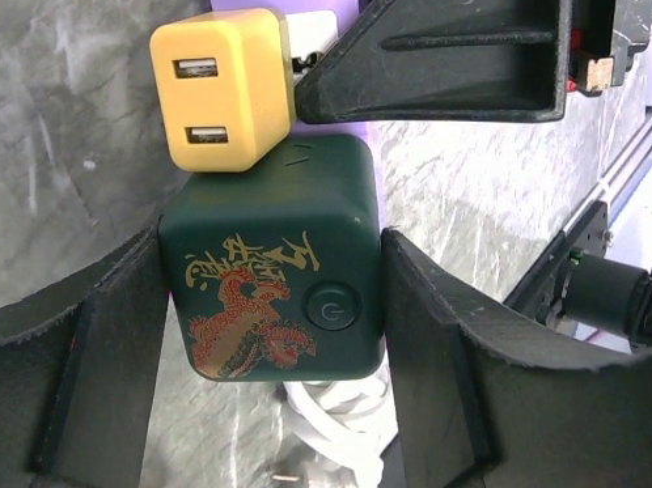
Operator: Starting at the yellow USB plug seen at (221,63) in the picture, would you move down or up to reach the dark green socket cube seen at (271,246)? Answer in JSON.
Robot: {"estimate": "down"}
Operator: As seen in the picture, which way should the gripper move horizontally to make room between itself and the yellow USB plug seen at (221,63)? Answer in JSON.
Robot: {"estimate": "right"}
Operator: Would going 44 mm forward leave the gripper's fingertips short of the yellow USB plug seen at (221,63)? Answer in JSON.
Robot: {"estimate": false}
